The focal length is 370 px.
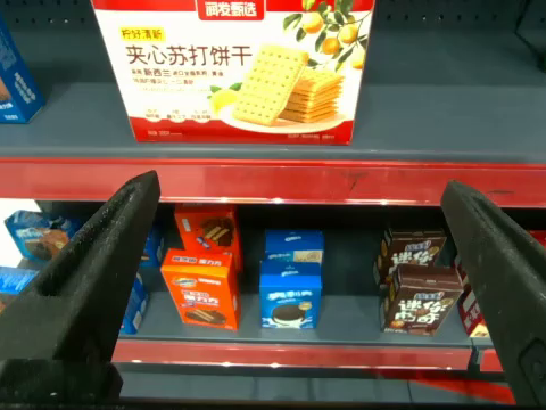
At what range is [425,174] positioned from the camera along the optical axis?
1.130ft

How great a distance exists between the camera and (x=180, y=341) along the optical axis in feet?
2.139

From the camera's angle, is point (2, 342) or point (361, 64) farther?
point (361, 64)

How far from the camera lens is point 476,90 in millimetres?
429

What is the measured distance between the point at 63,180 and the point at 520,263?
37.5cm

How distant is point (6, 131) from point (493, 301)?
1.460 ft

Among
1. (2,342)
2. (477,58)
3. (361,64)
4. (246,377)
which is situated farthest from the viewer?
(246,377)

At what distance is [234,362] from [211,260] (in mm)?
227

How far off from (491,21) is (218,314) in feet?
1.961

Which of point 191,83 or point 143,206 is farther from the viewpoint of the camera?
point 191,83

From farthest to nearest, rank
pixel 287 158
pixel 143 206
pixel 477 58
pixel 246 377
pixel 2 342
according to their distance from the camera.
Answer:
pixel 246 377 → pixel 477 58 → pixel 287 158 → pixel 143 206 → pixel 2 342

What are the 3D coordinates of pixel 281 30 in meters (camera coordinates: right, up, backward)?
(0.006, 0.128, -0.281)

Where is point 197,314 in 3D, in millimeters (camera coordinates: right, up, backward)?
(-129, -186, -642)

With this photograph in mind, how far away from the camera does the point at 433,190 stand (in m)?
0.352

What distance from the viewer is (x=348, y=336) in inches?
25.97

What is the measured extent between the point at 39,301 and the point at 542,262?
113 mm

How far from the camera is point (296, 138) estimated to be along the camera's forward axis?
0.346m

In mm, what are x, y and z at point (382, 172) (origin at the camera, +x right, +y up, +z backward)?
(97, 29, -343)

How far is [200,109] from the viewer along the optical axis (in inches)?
13.02

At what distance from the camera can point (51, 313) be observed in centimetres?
7.5

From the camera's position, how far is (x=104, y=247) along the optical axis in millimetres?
92

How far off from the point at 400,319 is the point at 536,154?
1.195 feet
